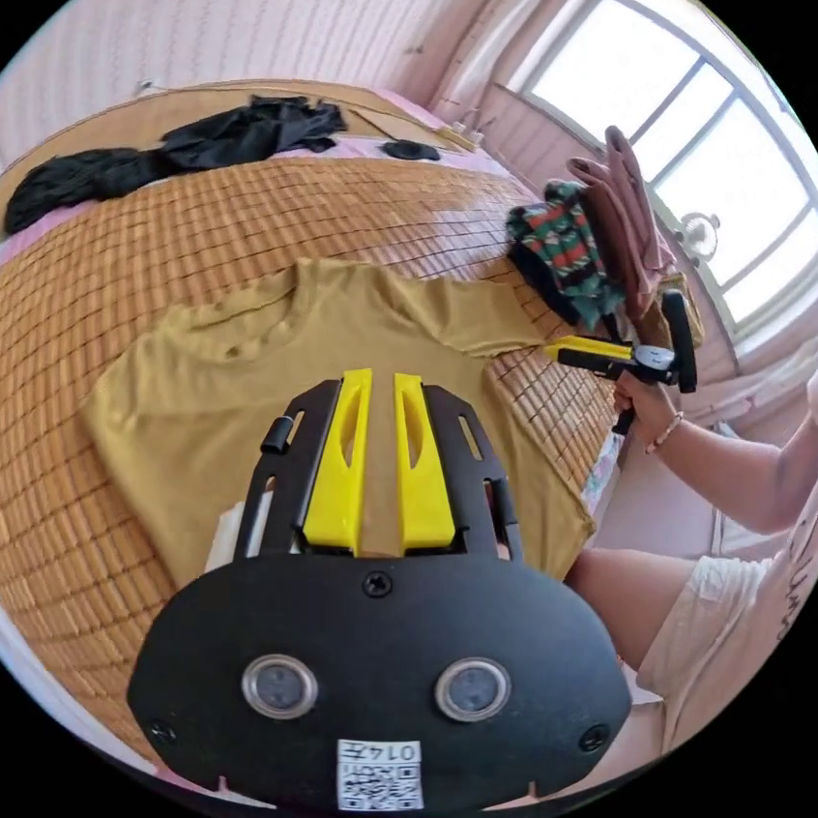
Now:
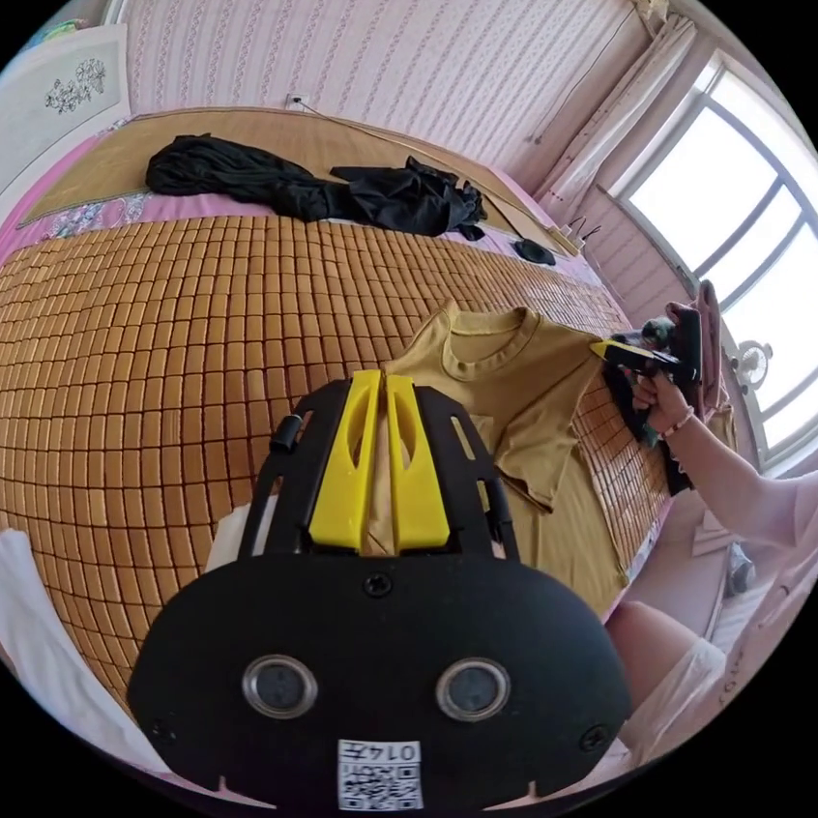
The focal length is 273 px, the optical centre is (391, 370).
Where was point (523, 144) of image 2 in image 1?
[404, 57]
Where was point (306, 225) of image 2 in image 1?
[121, 200]
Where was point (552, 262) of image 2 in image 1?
[436, 157]
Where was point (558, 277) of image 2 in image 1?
[445, 170]
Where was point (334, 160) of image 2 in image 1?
[168, 128]
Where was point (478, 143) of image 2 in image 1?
[351, 67]
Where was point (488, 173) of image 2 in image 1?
[366, 92]
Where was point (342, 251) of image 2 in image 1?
[153, 210]
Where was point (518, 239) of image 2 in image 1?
[389, 141]
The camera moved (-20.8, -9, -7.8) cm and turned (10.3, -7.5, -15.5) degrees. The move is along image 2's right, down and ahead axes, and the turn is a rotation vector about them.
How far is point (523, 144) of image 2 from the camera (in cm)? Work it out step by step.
In image 1: (404, 57)
Lens distortion: too large to triangulate
Depth by eye: about 143.2 cm
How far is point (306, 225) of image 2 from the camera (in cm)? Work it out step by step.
In image 1: (121, 200)
Lens distortion: too large to triangulate
Depth by eye: about 52.2 cm
